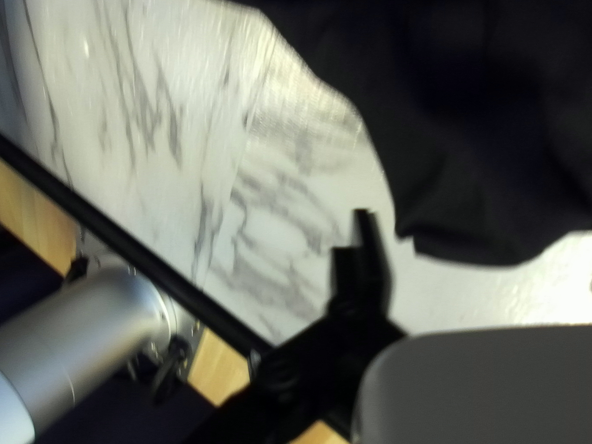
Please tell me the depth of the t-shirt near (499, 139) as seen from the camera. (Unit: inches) 8.6in
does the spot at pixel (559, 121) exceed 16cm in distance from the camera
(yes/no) yes
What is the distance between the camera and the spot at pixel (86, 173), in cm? 44.5cm
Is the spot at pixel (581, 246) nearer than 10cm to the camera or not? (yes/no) no
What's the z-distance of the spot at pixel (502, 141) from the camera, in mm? 219mm
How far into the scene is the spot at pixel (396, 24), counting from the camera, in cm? 22.6cm
